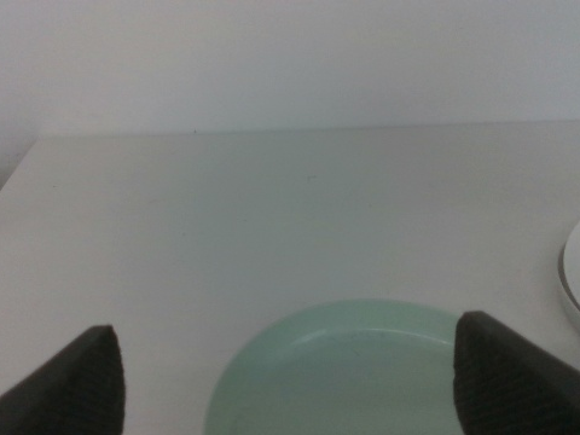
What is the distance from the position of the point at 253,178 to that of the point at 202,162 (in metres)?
0.066

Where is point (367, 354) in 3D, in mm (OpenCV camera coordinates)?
(46, 80, 323)

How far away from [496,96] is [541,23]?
83mm

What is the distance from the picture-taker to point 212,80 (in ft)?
1.919

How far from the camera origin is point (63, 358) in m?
0.098

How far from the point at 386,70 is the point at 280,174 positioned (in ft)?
0.568

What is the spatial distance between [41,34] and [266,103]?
23.9cm

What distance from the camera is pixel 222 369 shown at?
0.315m

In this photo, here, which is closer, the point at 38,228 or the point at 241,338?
the point at 241,338

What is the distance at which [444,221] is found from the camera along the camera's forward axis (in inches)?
17.92

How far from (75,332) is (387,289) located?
0.207m

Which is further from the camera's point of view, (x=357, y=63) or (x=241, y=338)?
(x=357, y=63)

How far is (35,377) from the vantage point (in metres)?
0.092

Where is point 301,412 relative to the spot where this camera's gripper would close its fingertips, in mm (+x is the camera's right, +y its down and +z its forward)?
(5, 71, 169)

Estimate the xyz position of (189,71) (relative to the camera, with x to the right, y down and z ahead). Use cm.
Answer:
(-10.7, -15.5, 57.9)

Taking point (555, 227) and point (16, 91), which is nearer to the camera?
point (555, 227)

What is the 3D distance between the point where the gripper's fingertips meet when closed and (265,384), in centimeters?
19.3

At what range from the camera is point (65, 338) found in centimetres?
34.1

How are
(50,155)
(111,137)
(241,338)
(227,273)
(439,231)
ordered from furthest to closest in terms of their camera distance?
(111,137)
(50,155)
(439,231)
(227,273)
(241,338)

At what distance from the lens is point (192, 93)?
590 millimetres

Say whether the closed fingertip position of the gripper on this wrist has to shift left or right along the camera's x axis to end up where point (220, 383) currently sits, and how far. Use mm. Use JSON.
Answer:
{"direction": "left", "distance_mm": 38}

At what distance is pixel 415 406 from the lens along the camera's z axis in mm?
294

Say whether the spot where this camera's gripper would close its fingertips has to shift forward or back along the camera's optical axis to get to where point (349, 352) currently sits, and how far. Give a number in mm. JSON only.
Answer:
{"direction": "forward", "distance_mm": 204}

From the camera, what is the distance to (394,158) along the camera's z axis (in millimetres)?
557

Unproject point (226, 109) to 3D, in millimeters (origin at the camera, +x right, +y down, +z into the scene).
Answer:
(-70, -119, 602)

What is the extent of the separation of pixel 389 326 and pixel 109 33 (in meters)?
0.416

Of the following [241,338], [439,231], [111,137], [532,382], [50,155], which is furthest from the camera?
[111,137]
